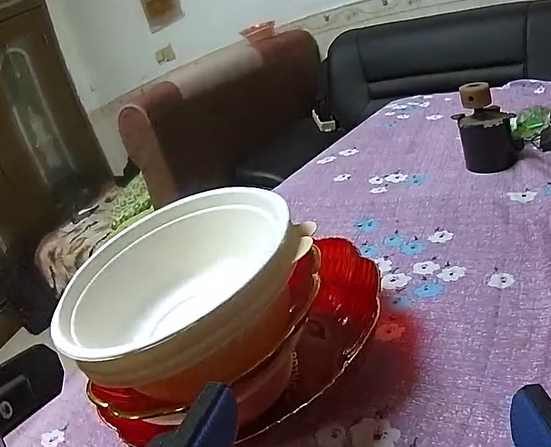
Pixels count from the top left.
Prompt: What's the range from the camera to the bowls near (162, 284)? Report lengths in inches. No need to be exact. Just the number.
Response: 12

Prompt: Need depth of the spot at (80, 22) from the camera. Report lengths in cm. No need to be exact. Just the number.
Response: 285

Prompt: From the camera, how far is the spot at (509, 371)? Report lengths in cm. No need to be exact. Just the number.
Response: 22

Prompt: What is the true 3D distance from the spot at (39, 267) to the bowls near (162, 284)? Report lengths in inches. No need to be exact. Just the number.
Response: 104

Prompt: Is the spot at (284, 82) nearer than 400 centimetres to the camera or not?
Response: Yes.

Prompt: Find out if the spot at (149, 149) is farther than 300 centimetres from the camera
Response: No.

